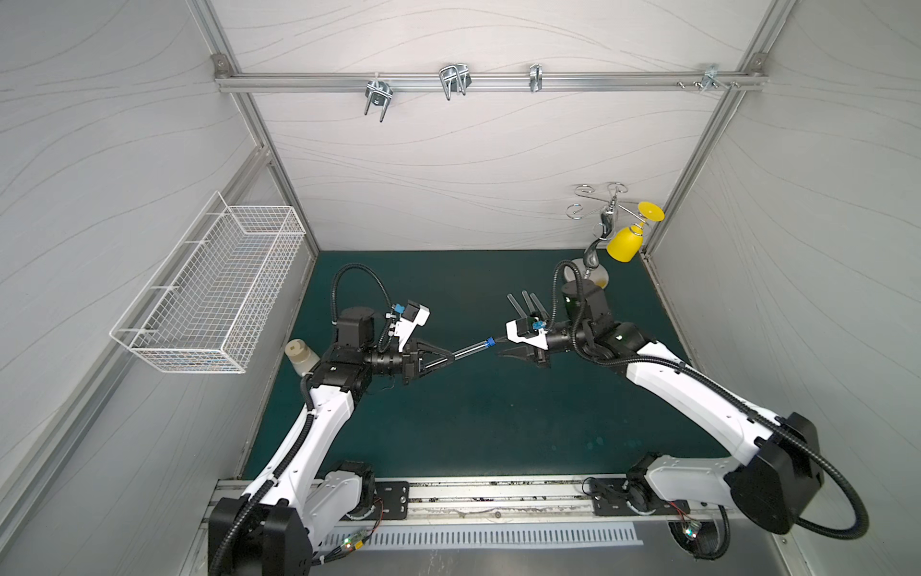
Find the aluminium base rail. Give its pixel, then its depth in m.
(436, 503), 0.759 m
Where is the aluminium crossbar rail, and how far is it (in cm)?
(222, 81), 77.8 cm
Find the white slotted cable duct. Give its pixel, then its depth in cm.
(341, 538), 69.9 cm
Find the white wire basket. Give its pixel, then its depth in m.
(196, 310), 0.677 m
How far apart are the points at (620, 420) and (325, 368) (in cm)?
70.1
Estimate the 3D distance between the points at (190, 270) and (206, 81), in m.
0.43
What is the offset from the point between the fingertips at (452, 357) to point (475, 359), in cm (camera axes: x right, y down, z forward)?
4.6, 0.4, 0.4
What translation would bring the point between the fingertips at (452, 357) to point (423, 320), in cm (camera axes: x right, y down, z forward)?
-5.2, -7.7, -3.6
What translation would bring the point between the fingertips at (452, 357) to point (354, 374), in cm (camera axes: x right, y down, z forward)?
-15.3, 0.1, -12.3
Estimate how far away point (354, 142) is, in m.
0.96
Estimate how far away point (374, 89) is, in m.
0.79
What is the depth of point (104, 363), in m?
0.52
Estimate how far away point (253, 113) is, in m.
0.87
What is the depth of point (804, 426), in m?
0.42
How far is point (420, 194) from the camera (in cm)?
108.7
